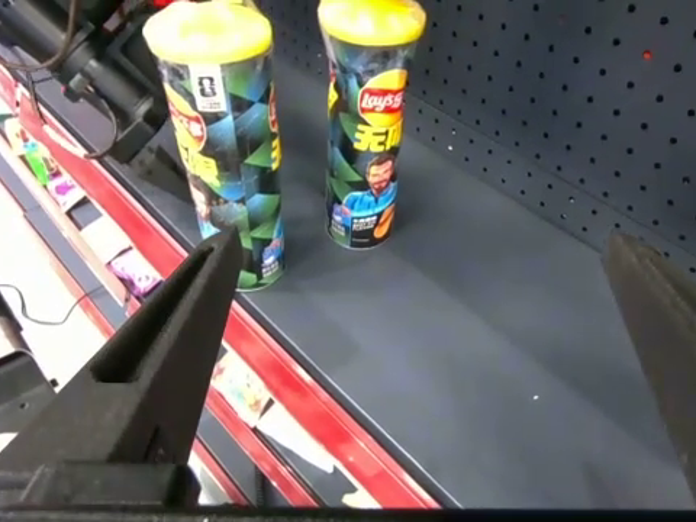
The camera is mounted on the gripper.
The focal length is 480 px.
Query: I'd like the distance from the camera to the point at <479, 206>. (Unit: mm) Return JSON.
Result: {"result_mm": 500}
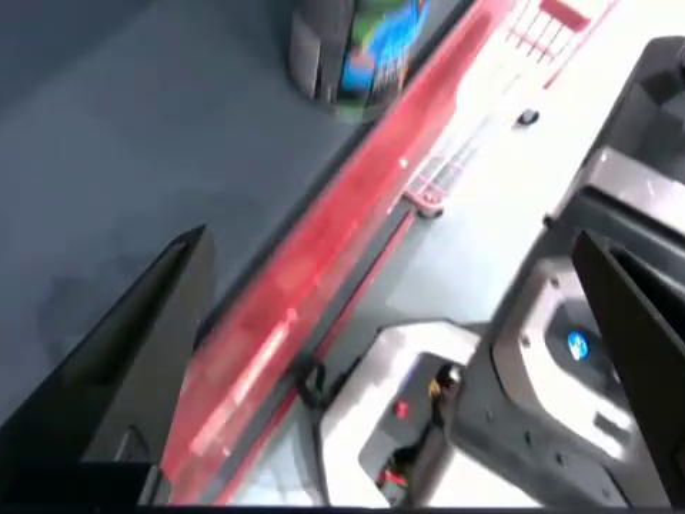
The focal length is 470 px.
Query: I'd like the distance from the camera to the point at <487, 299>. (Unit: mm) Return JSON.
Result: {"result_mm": 1292}
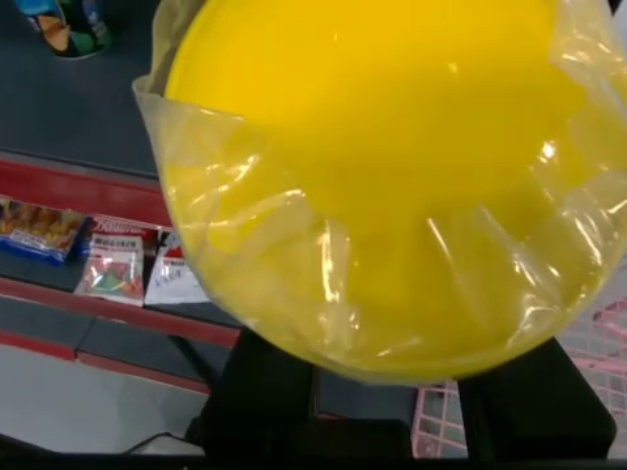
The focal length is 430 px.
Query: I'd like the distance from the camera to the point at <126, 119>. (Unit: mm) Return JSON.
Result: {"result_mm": 407}
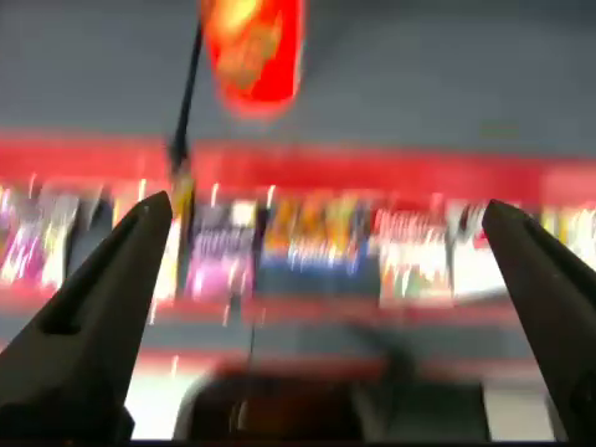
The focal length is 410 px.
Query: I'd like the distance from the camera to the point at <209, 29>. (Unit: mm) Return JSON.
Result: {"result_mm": 240}
